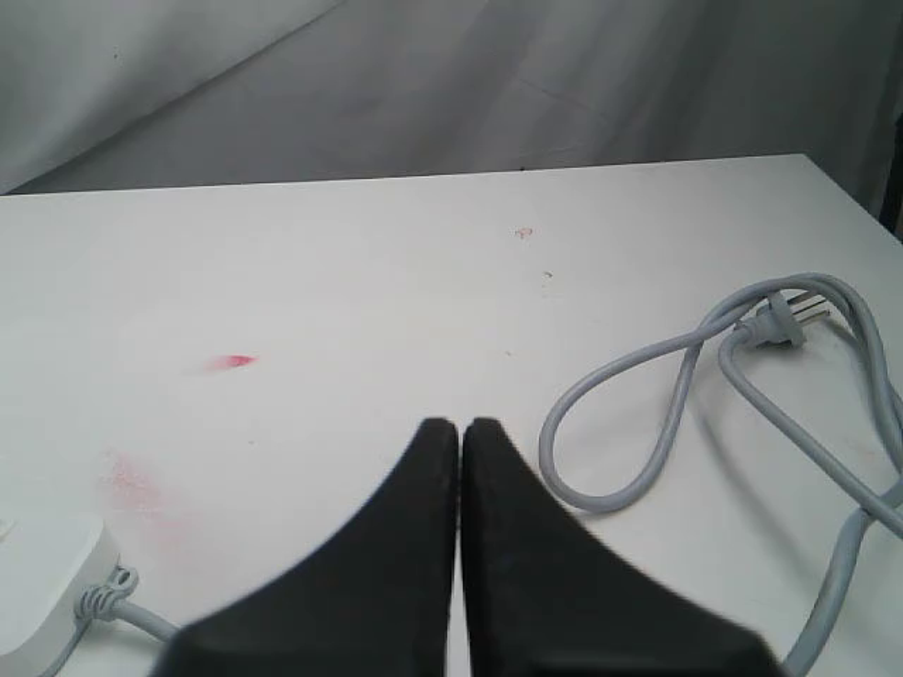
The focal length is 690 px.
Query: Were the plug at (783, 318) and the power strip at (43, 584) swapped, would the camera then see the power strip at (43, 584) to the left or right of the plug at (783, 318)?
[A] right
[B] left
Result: [A] right
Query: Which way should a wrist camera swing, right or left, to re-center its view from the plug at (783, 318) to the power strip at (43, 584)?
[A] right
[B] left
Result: [B] left
